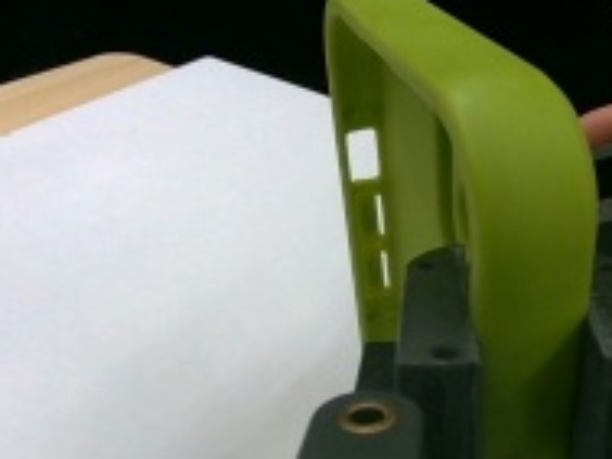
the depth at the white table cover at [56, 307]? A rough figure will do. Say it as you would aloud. thirty-five centimetres
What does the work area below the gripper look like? It is a plain white sheet over a light wooden surface, with a dark background behind it.
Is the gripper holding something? Yes, it has an object held between its jaws.
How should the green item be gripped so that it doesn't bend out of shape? Gently, without squeezing hard.
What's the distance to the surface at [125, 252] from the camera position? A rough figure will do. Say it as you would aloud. thirty-nine centimetres
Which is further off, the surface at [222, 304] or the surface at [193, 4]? the surface at [193, 4]
